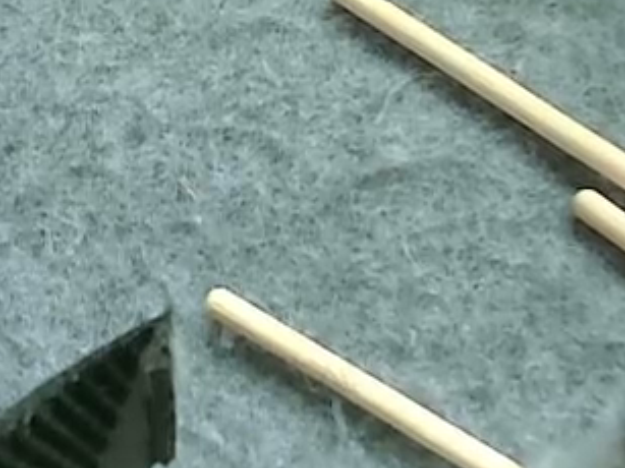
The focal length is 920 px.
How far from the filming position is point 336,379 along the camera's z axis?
0.556 ft

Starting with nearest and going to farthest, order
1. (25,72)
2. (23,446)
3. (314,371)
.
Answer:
(23,446), (314,371), (25,72)

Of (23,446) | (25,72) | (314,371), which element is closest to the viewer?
(23,446)

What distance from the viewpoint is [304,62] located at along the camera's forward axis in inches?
7.50

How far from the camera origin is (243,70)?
0.624 feet

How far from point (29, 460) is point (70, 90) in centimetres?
10.9

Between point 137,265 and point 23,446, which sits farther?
point 137,265

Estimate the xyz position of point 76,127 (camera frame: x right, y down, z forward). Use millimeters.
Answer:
(-49, -22, 188)

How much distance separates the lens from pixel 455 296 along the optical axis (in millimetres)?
178

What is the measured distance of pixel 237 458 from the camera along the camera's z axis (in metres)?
0.170

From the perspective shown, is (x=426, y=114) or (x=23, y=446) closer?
(x=23, y=446)

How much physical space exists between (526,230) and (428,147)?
2.4 cm

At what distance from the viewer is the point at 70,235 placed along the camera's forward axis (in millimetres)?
182

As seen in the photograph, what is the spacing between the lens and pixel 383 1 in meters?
0.189

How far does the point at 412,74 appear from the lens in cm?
18.9

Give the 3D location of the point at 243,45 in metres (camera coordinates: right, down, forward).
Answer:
(-0.014, -0.040, 0.192)

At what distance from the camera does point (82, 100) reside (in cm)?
18.9

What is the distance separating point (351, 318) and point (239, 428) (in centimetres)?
2.9

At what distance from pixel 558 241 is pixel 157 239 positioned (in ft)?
0.252

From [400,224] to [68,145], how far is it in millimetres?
70

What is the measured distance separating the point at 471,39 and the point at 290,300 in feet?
0.214

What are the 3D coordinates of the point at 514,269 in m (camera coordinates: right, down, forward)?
(0.038, 0.007, 0.179)

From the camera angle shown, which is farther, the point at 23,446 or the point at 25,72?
the point at 25,72
